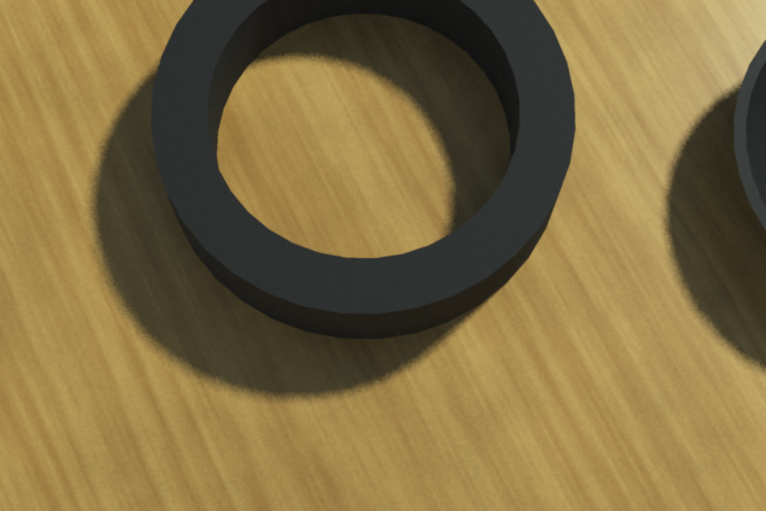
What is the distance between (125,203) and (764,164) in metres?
0.161

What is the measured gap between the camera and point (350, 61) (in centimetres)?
37.3

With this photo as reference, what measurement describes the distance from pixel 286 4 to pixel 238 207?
5.9 cm

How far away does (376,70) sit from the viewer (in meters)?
0.373

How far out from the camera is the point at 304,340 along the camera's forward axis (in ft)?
1.150

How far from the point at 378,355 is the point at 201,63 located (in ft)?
0.275

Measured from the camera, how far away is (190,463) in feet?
1.119

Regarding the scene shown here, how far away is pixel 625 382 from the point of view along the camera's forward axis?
1.142ft

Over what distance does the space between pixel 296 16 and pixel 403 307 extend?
89 mm

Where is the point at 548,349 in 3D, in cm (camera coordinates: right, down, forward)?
(4.1, 2.3, 35.0)

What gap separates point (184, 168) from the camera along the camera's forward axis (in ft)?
1.110

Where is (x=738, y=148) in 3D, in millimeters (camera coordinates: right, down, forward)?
(86, -26, 344)

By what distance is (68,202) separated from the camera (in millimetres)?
361

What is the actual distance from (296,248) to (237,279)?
1.6cm

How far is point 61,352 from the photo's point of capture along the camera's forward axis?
0.349 m

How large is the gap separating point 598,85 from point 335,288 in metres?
0.096

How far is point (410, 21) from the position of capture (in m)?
0.377

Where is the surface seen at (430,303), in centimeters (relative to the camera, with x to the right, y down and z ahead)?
(1.1, 1.1, 32.9)
